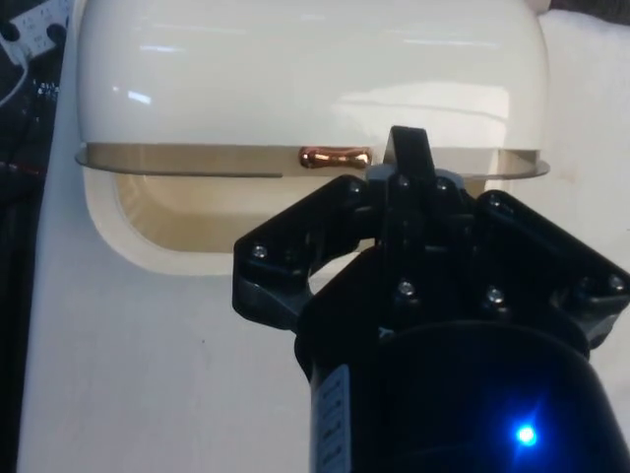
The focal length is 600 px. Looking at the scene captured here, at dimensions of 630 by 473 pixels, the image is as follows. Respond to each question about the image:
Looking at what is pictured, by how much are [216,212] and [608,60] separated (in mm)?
438

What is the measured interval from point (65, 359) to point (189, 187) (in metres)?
0.237

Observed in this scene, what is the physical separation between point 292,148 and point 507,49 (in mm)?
152

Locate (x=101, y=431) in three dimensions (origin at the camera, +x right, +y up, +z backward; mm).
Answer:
(-243, -208, -683)

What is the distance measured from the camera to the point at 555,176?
659 mm

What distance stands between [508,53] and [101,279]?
462 millimetres

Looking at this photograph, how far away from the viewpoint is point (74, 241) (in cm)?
62.8

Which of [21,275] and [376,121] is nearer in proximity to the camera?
[376,121]

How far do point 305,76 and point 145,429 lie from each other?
491mm

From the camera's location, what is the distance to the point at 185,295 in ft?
2.143

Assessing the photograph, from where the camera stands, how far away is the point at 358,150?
357 millimetres

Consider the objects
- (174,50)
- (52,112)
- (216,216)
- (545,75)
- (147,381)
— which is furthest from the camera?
(52,112)

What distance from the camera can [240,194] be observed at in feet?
2.032

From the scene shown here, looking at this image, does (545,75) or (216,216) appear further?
(216,216)

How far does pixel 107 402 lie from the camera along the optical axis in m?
0.675

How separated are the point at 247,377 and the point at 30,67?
971 mm

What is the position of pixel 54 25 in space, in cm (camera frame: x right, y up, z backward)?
(-55.2, 46.7, -127.1)

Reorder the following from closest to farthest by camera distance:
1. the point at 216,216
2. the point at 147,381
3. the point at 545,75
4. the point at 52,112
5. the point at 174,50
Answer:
1. the point at 174,50
2. the point at 545,75
3. the point at 216,216
4. the point at 147,381
5. the point at 52,112

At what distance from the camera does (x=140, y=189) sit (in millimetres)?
569

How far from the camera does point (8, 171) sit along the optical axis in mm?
1348

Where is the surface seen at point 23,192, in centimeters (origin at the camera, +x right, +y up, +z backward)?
(-65.2, 12.1, -134.1)

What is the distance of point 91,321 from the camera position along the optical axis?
0.650 m

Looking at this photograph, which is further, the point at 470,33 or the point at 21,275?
the point at 21,275
